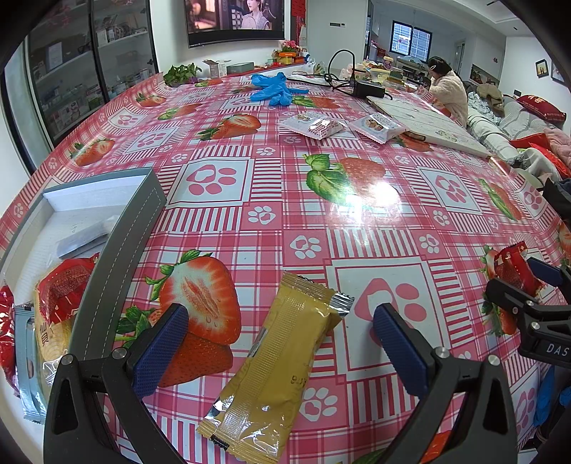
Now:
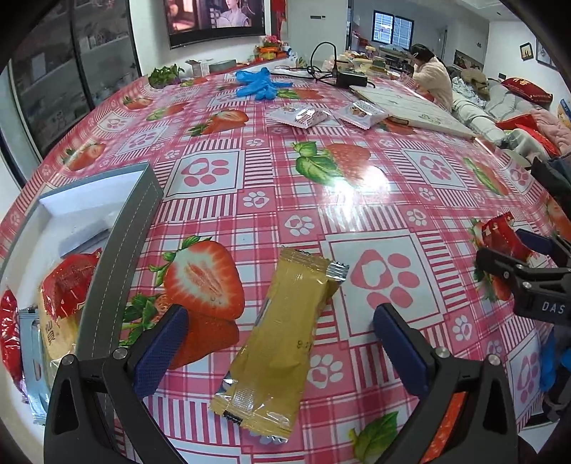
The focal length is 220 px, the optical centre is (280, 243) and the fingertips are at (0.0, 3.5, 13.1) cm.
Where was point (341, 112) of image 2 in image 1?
[357, 124]
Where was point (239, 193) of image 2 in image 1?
[244, 207]
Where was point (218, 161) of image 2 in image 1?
[225, 170]
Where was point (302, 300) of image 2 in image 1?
[300, 332]
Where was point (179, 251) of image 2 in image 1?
[177, 265]
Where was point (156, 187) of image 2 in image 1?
[159, 194]
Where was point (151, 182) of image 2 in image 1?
[154, 188]
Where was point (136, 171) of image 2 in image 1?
[139, 175]
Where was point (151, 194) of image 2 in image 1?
[153, 201]
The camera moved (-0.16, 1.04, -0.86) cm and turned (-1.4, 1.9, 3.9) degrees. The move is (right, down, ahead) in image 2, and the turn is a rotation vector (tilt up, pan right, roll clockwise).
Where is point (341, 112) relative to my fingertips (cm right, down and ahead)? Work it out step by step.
Match in image 1: (357, 124)
Lens distortion: too large to triangulate
Depth by eye ≈ 25.4 cm
Right of the camera ≈ 8.4 cm
Down from the camera ≈ -18.0 cm
From the fingertips = (right, down, depth) − fingertips = (8.4, -18.0, 25.4) − (0.0, 3.5, 13.1) = (8.4, -21.5, 12.3) cm
Between the fingers? no
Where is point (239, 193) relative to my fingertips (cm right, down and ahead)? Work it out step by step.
Match in image 1: (244, 207)
Lens distortion: small
With the camera's turn undone = (244, 207) rotated by (1.4, -1.9, -3.9) degrees = (234, 204)
Disparity in y = 204 − 193 = 11 px
Pixels from centre = 204 − 243 = -39 px
Depth = (focal length × move down − pixels from centre × move ahead) ÷ disparity = (220 × 1.04 − (-39) × (-0.86)) ÷ 11 = (228.8 − 33.54) ÷ 11 = 195.26 ÷ 11 = 17.8 cm
Right of the camera ≈ -3.4 cm
Down from the camera ≈ -4.2 cm
From the fingertips = (right, down, depth) − fingertips = (-3.4, -4.2, 17.8) − (0.0, 3.5, 13.1) = (-3.4, -7.7, 4.7) cm
Between the fingers? no
